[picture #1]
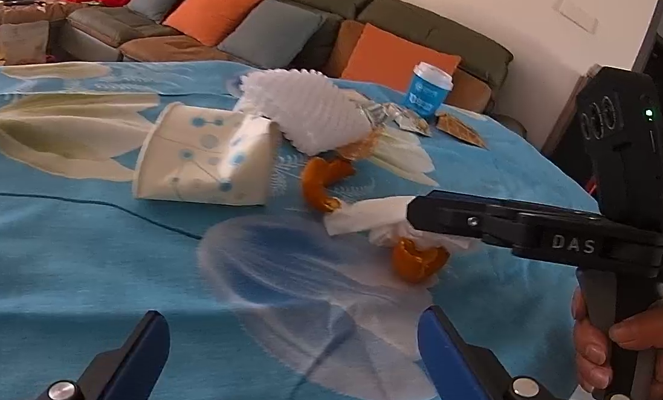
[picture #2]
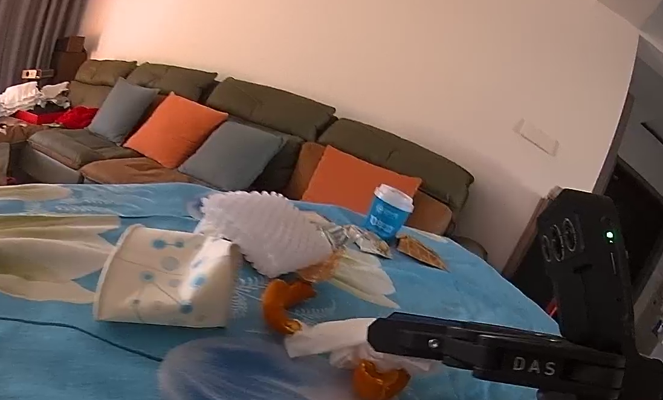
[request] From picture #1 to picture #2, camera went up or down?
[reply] Up.
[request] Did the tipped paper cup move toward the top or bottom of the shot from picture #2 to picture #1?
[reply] Top.
